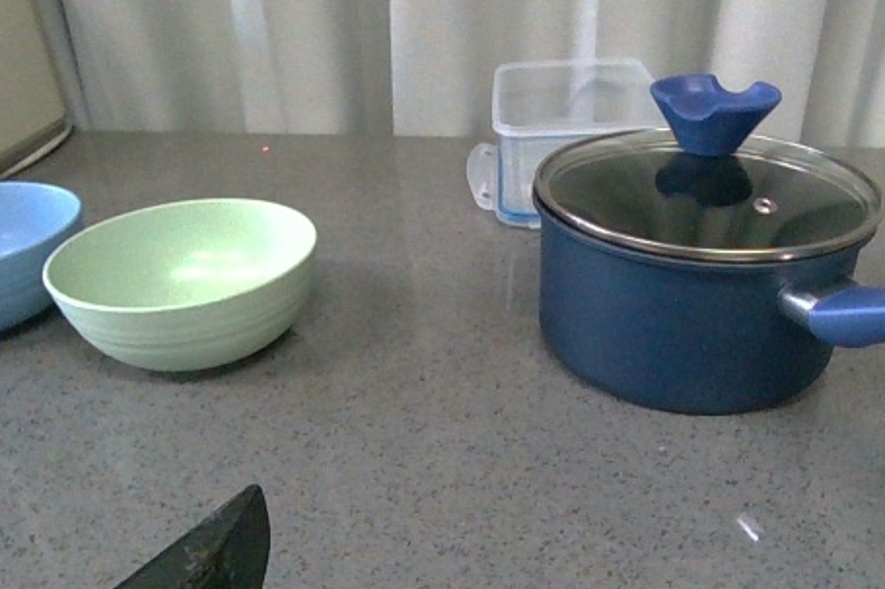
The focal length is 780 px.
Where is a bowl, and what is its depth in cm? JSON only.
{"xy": [174, 286], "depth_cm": 46.2}
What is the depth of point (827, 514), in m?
0.321
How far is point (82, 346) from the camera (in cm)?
42.8
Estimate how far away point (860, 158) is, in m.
0.711
